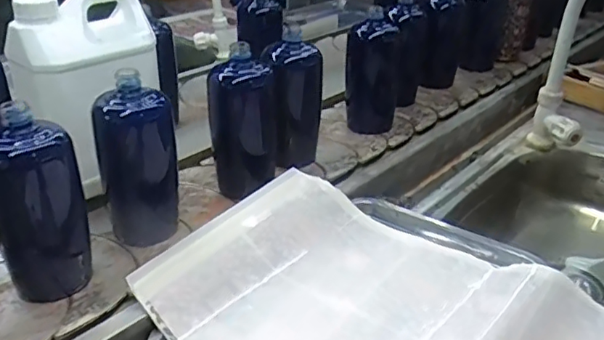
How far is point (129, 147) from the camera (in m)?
0.611
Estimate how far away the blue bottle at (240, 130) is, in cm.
73.6
